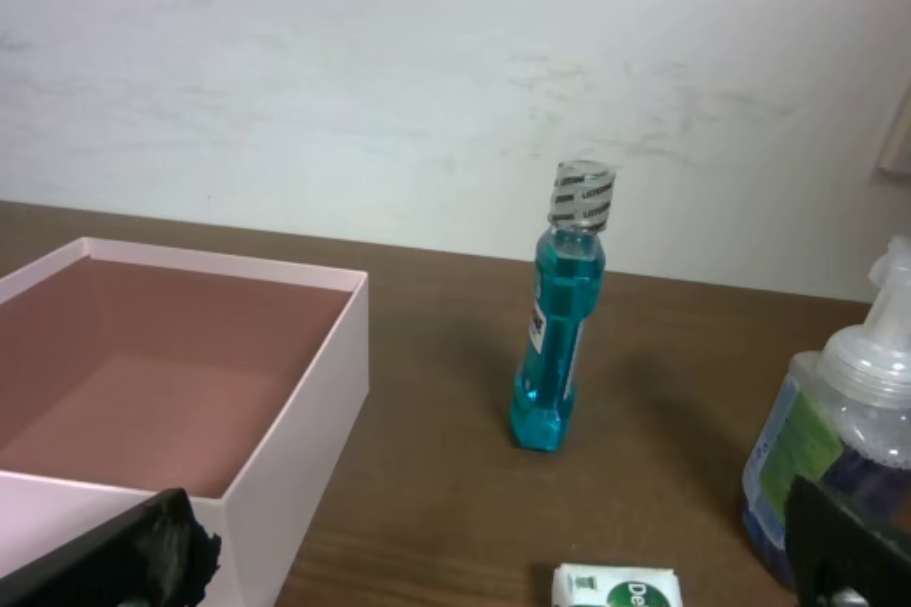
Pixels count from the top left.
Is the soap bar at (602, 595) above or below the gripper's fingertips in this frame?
In the frame, the soap bar at (602, 595) is below the gripper's fingertips.

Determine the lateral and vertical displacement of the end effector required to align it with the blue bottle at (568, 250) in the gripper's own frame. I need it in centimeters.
You'd move 5.1 cm right and 2.4 cm down.

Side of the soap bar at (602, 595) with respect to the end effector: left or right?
Right for the soap bar at (602, 595).

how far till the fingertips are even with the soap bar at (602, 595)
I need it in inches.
Close to 3.8 in.

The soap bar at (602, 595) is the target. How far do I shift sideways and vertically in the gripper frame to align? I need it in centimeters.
Shift 5.7 cm right and 13.9 cm down.

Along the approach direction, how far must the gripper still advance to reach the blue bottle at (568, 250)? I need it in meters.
0.215 m or so.

